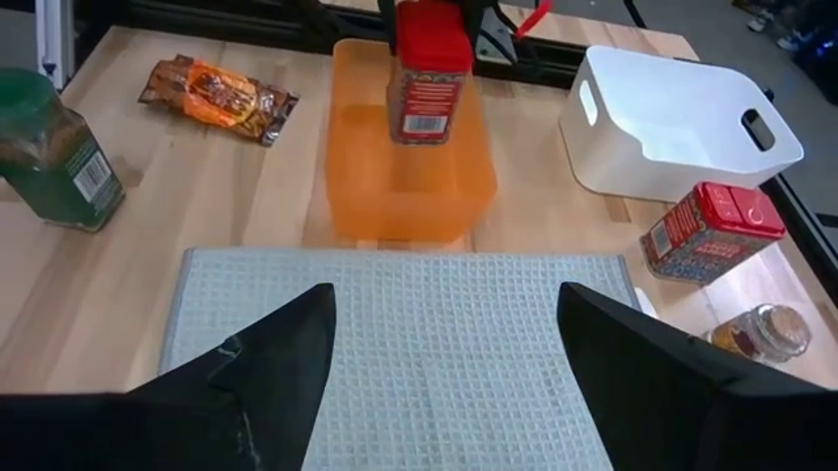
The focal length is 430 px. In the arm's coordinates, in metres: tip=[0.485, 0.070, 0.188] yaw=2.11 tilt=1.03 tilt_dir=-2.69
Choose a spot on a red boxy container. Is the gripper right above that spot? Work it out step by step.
Red boxy container: pixel (720, 226)
Going straight down, the gripper lands at: (388, 452)
Error right in the image ≈ 0.241 m
Error up in the image ≈ 0.148 m
Image right, in the arm's axes = (cos(yaw), sin(yaw)) = (cos(2.11), sin(2.11)) = (-0.513, 0.858)
Image up, in the arm's axes = (-sin(yaw), cos(yaw)) = (-0.858, -0.513)
Move = error right × image right + error up × image up = 0.241 × (-0.513, 0.858) + 0.148 × (-0.858, -0.513) = (-0.251, 0.131) m
New position = tip + move = (0.485, 0.070) + (-0.251, 0.131) = (0.234, 0.201) m
Length of the move = √((-0.251)² + 0.131²) = 0.283 m
Lined up (within 0.02 m)? 0.283 ≥ 0.02, so no
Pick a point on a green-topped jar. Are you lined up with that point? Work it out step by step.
Green-topped jar: pixel (56, 170)
Going straight down, the gripper lands at: (388, 452)
Error right in the image ≈ -0.219 m
Error up in the image ≈ 0.138 m
Image right, in the arm's axes = (cos(yaw), sin(yaw)) = (cos(2.11), sin(2.11)) = (-0.513, 0.858)
Image up, in the arm's axes = (-sin(yaw), cos(yaw)) = (-0.858, -0.513)
Move = error right × image right + error up × image up = -0.219 × (-0.513, 0.858) + 0.138 × (-0.858, -0.513) = (-0.006, -0.259) m
New position = tip + move = (0.485, 0.070) + (-0.006, -0.259) = (0.479, -0.189) m
Length of the move = √((-0.006)² + (-0.259)²) = 0.259 m
Lined up (within 0.02 m)? 0.259 ≥ 0.02, so no
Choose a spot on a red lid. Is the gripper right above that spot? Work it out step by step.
Red lid: pixel (432, 38)
Going straight down, the gripper lands at: (388, 452)
Error right in the image ≈ 0.006 m
Error up in the image ≈ 0.210 m
Image right, in the arm's axes = (cos(yaw), sin(yaw)) = (cos(2.11), sin(2.11)) = (-0.513, 0.858)
Image up, in the arm's axes = (-sin(yaw), cos(yaw)) = (-0.858, -0.513)
Move = error right × image right + error up × image up = 0.006 × (-0.513, 0.858) + 0.210 × (-0.858, -0.513) = (-0.183, -0.103) m
New position = tip + move = (0.485, 0.070) + (-0.183, -0.103) = (0.302, -0.033) m
Length of the move = √((-0.183)² + (-0.103)²) = 0.210 m
Lined up (within 0.02 m)? 0.210 ≥ 0.02, so no
